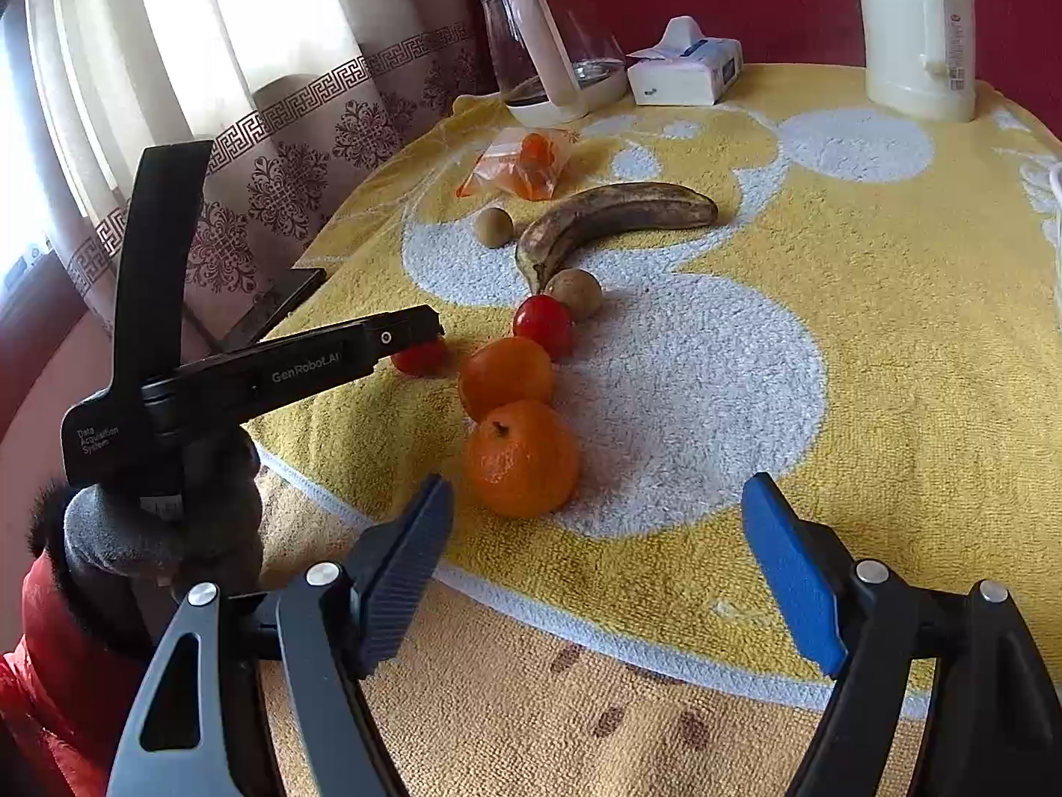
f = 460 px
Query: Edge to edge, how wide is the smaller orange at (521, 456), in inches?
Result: Best guess: 1.5 in.
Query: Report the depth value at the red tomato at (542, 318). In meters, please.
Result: The depth is 0.201 m.
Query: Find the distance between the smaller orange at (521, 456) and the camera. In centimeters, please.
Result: Looks like 13.9 cm.
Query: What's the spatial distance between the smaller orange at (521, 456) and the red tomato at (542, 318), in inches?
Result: Roughly 3.1 in in a straight line.
